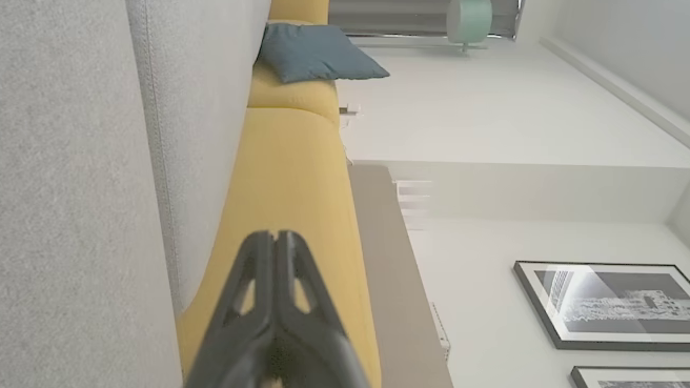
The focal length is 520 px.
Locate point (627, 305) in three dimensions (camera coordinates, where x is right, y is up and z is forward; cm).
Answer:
(95.9, -38.4, 188.6)

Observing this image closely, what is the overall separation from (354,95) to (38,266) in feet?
8.60

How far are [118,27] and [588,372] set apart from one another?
166.3 cm

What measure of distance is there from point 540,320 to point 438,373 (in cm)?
72.7

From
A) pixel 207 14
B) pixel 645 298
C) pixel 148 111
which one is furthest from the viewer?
pixel 645 298

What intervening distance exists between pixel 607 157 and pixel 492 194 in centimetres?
51.3

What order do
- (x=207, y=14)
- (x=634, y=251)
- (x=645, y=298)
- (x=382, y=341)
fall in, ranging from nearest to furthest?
(x=207, y=14)
(x=382, y=341)
(x=645, y=298)
(x=634, y=251)

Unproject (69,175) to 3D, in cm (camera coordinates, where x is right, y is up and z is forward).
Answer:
(-14.6, 1.0, 25.6)

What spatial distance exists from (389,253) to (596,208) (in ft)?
3.92

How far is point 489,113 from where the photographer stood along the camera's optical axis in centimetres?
269.2

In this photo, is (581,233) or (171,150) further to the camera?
(581,233)

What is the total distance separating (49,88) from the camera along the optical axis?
0.24m

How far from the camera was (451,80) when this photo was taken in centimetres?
310.4

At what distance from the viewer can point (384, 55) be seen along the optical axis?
344.2 cm

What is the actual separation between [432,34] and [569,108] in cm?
139.3

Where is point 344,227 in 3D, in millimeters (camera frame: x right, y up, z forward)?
(-4, -79, 1220)

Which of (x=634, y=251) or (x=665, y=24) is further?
(x=665, y=24)

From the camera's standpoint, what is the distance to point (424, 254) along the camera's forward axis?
2.08 m

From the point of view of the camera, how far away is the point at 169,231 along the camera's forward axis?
27.24 inches

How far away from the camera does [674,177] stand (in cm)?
231.0

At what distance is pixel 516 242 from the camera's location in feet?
7.25

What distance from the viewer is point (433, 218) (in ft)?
7.58

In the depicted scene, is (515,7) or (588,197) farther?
(515,7)
